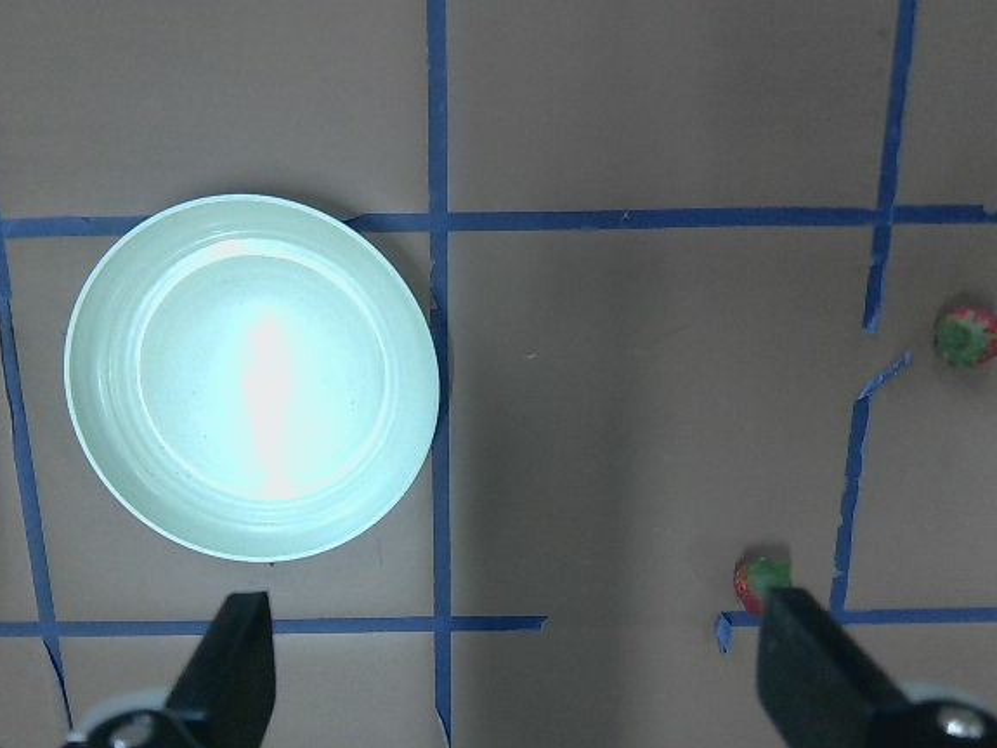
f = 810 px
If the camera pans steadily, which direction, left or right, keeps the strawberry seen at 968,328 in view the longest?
right

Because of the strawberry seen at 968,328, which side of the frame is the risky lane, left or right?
right

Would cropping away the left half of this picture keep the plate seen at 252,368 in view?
no

